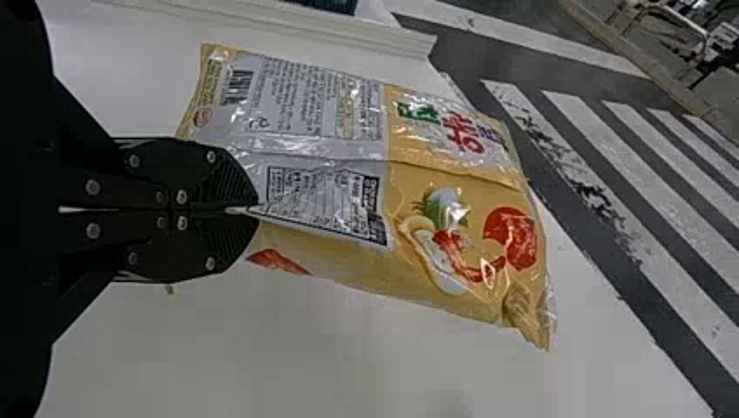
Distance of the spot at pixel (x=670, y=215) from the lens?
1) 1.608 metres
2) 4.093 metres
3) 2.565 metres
3) 2.565 metres
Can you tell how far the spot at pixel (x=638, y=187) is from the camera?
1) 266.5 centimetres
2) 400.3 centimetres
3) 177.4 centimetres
1) 266.5 centimetres
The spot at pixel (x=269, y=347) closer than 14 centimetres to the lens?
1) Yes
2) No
2) No
